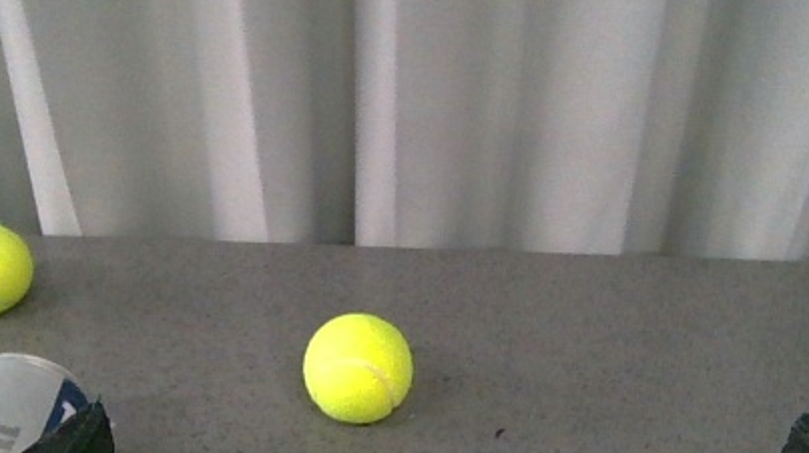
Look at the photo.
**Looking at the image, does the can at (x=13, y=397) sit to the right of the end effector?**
no

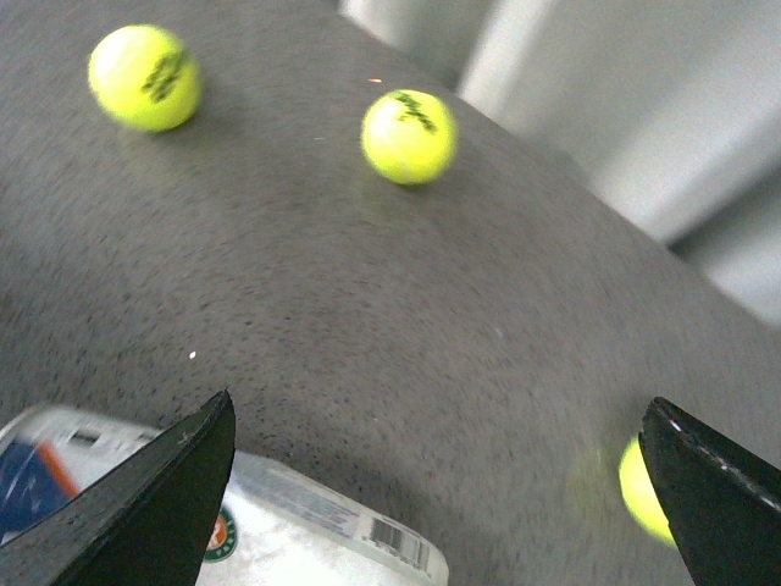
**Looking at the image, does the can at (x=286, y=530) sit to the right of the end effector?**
no

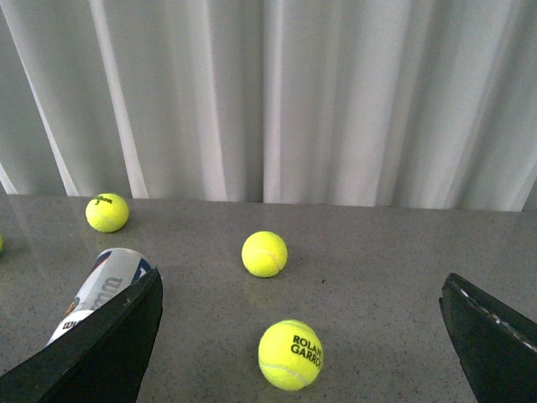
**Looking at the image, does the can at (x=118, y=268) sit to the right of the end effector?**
no

